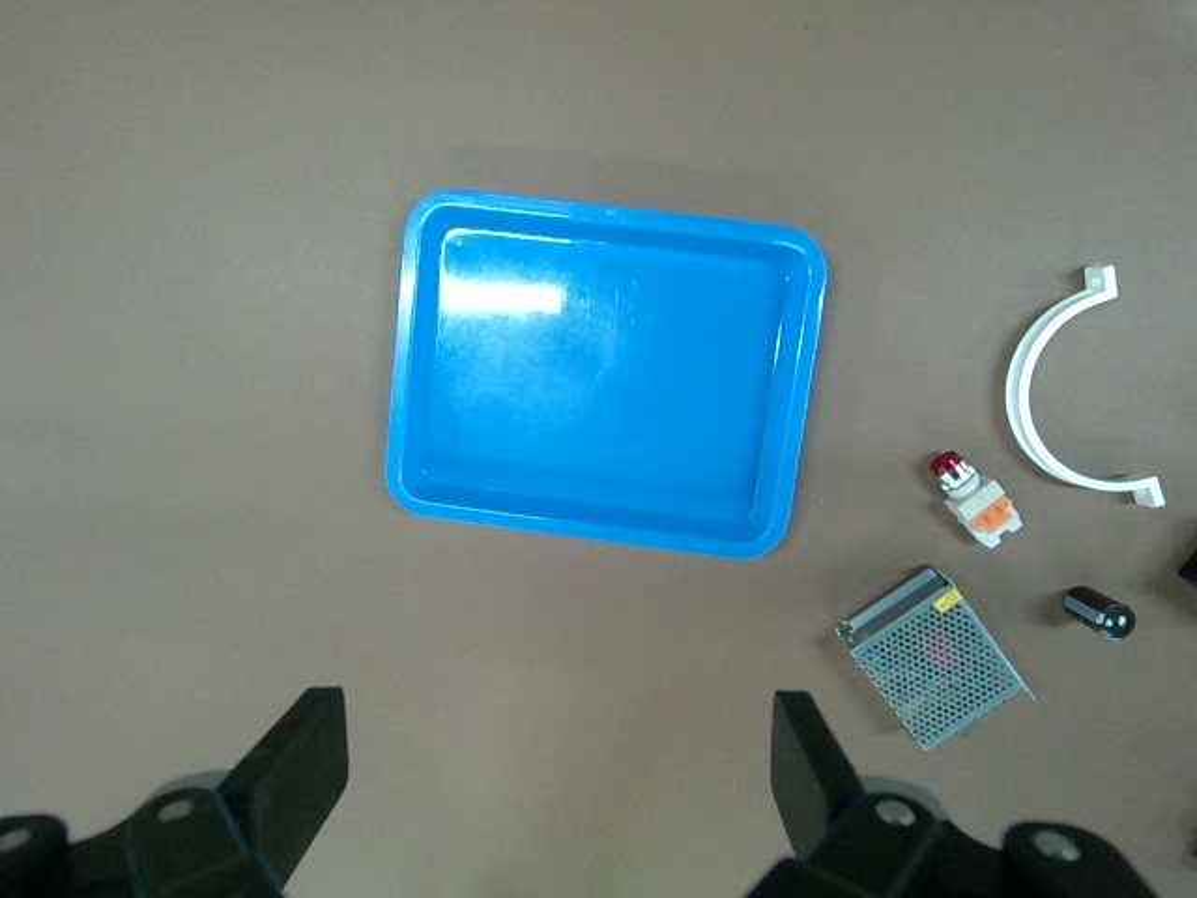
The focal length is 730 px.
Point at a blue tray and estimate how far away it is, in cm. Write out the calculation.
Pixel: (605, 363)
Edge pixels: (397, 347), (807, 397)
Apparent size = sqrt((807 - 397)^2 + (397 - 347)^2) = 413 px
Physical size: about 33.1 cm
Distance from the camera = focal length * physical size / apparent size = 730 * 33.1 / 413 = 58.5 cm
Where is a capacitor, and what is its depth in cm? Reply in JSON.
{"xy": [1091, 607], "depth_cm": 57.6}
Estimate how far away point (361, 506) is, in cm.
63.2
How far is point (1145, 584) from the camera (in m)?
0.607
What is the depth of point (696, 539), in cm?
59.3
